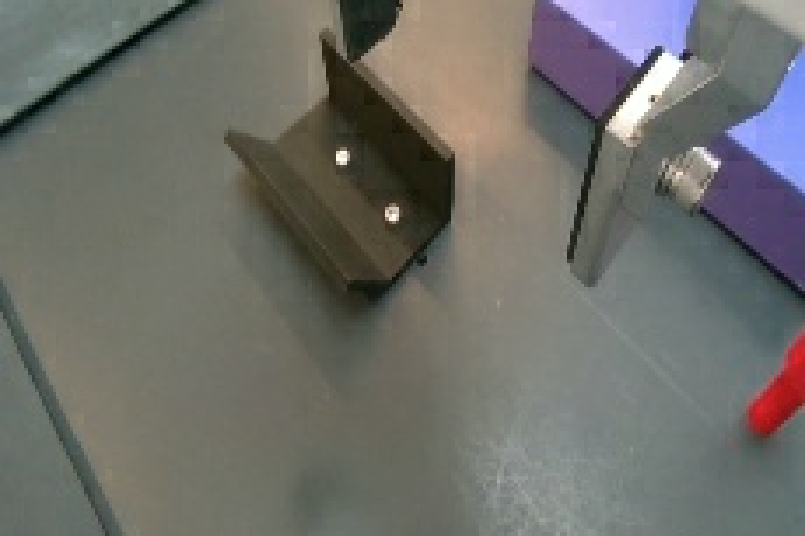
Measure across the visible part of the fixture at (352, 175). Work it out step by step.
Real span: about 11.9 cm
Edge pixels: (298, 121), (424, 248)
Span in the image = sqrt((424 - 298)^2 + (248 - 121)^2) = 179 px
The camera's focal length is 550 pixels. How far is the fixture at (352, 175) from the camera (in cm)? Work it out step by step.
Depth = focal length * real span / span in the image = 550 * 11.9 / 179 = 36.6 cm
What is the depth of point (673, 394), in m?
0.307
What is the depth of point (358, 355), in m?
0.317
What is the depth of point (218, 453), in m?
0.293
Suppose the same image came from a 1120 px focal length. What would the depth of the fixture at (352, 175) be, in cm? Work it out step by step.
Depth = focal length * real span / span in the image = 1120 * 11.9 / 179 = 74.5 cm
